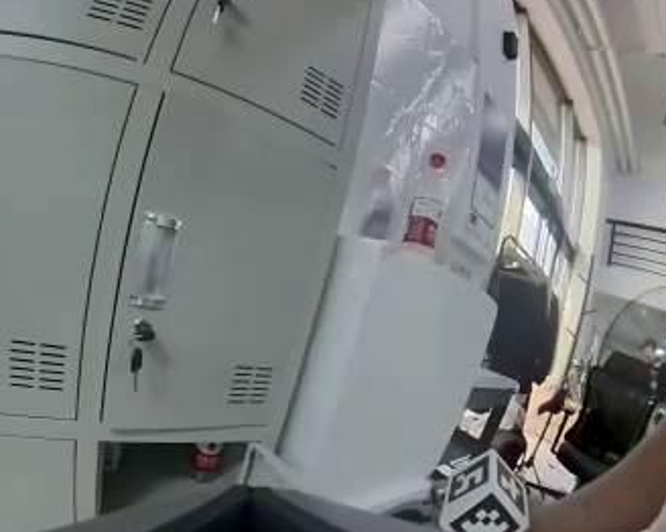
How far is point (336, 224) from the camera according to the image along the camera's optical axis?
48.8 centimetres

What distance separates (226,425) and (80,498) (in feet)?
0.829

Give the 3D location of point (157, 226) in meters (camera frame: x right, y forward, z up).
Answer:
(-0.198, 0.321, 0.054)

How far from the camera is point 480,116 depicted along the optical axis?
1641 mm

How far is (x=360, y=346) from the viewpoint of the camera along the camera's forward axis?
1.541ft

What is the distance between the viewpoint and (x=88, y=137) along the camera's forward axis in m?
0.266

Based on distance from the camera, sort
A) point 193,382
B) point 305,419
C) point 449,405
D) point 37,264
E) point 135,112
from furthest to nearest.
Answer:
point 449,405 → point 305,419 → point 193,382 → point 135,112 → point 37,264

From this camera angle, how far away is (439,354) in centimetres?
62.4

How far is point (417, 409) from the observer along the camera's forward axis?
61.0 centimetres

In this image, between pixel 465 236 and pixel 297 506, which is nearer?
pixel 297 506

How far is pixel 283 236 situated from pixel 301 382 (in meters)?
0.252

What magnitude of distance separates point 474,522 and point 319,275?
0.369 meters

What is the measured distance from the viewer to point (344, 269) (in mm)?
499

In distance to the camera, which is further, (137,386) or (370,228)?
(370,228)

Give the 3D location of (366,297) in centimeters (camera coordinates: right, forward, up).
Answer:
(5.0, 46.6, -4.6)

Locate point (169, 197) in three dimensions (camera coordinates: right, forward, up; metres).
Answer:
(-0.184, 0.329, 0.087)

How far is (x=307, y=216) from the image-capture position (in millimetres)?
453

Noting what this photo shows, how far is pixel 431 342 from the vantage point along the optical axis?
594 millimetres

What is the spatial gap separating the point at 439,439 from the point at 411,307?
16.96 inches

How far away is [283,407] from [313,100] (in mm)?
474

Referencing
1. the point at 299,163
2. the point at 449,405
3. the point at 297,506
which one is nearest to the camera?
the point at 297,506

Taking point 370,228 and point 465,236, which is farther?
point 465,236

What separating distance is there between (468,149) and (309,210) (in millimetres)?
645
